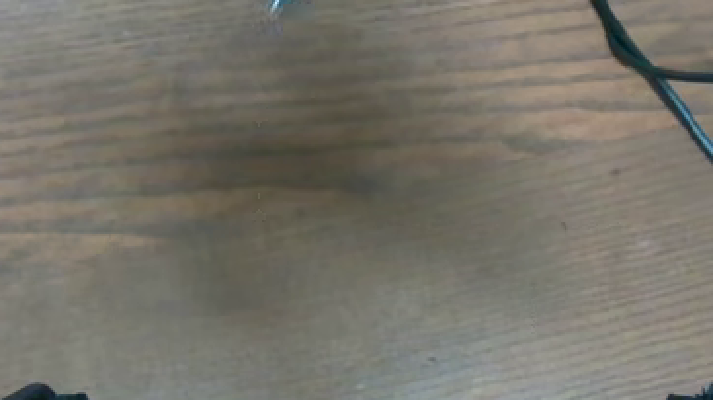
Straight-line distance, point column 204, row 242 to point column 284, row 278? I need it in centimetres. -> The distance is about 3.9 centimeters.
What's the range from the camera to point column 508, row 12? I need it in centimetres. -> Around 32.1 centimeters.
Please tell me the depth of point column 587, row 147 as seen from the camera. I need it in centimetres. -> Around 30.0 centimeters.
